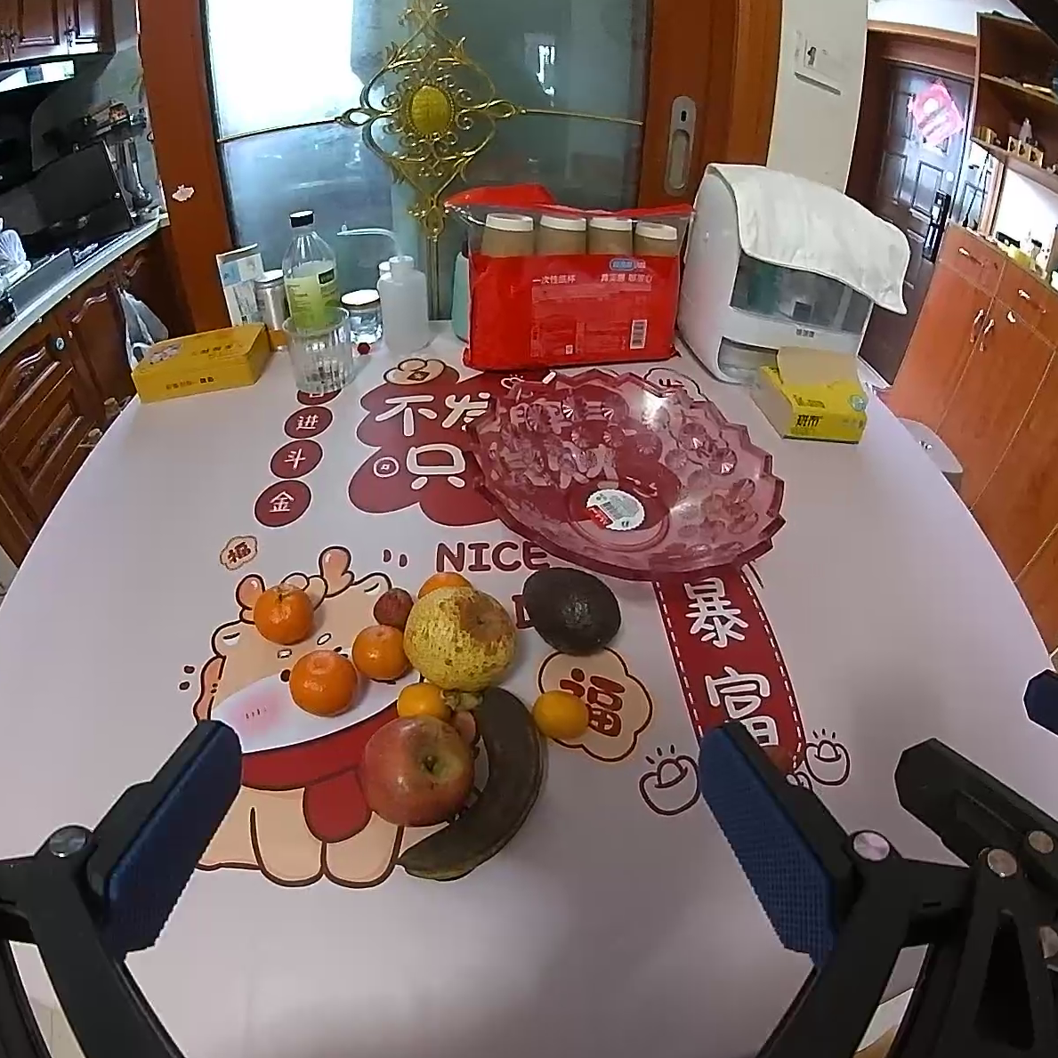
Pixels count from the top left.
**If you pan a magnifier upward starting at the photo's bottom edge, which of the red apple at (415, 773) or the dark avocado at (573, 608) does it pass over first?
(A) the red apple (B) the dark avocado**
A

**If the image were rotated 180 degrees, which side would the yellow box at (217, 359) be on, left or right?
(A) left (B) right**
B

